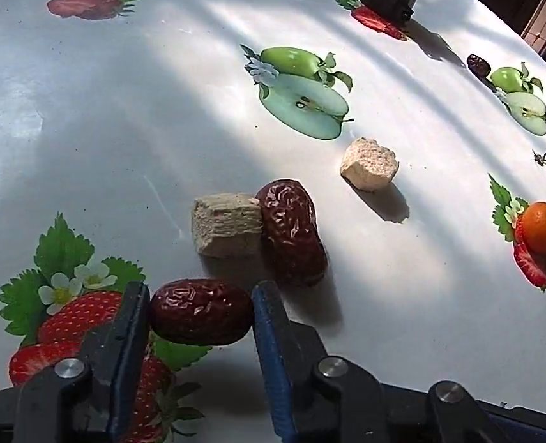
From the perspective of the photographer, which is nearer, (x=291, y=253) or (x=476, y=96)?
(x=291, y=253)

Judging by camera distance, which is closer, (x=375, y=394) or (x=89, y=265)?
(x=375, y=394)

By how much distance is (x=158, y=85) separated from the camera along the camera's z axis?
0.667 ft

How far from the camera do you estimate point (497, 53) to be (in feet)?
1.21

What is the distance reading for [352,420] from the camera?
0.07 meters

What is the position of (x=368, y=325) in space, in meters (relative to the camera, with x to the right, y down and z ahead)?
(0.042, 0.045, 0.163)

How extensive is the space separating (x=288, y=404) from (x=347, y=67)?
0.25 meters

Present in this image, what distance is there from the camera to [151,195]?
0.17m

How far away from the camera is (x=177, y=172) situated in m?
0.17

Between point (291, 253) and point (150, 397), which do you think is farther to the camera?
point (291, 253)

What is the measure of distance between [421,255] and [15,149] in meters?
0.21

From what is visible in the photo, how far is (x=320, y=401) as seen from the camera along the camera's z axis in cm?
7.8

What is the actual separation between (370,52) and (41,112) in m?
0.25

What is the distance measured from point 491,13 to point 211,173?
0.44m

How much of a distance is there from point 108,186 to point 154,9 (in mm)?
164

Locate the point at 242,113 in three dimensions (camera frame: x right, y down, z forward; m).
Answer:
(-0.016, -0.059, 0.209)

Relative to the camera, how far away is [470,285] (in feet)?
0.63

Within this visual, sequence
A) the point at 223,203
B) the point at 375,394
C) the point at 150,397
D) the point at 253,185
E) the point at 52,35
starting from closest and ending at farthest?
the point at 375,394 → the point at 150,397 → the point at 223,203 → the point at 253,185 → the point at 52,35

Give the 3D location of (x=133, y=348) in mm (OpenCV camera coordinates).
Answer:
(-33, 32, 88)

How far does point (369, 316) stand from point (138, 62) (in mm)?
187

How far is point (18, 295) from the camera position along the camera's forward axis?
0.405 ft

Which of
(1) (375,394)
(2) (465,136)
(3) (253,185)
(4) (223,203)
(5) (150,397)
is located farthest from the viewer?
(2) (465,136)

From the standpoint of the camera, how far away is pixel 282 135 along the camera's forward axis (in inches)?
8.21
